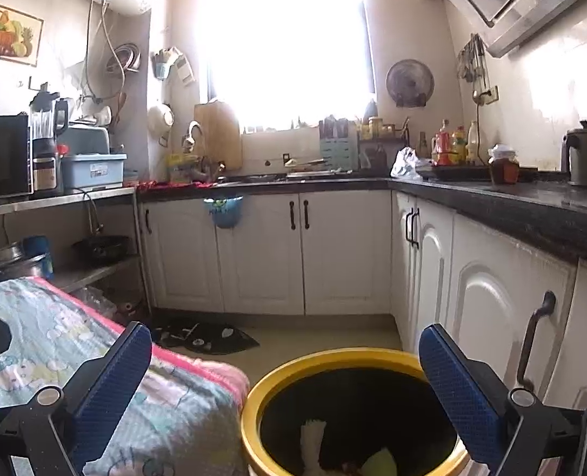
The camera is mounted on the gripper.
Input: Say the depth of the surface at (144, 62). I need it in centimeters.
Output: 170.9 centimeters from the camera.
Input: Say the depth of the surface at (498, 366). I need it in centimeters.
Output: 36.9 centimeters from the camera.
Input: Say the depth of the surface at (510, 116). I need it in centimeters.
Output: 117.2 centimeters from the camera.
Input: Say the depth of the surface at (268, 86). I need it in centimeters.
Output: 200.6 centimeters from the camera.
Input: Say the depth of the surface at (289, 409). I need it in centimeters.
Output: 40.5 centimeters from the camera.
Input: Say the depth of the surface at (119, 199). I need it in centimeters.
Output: 158.8 centimeters from the camera.
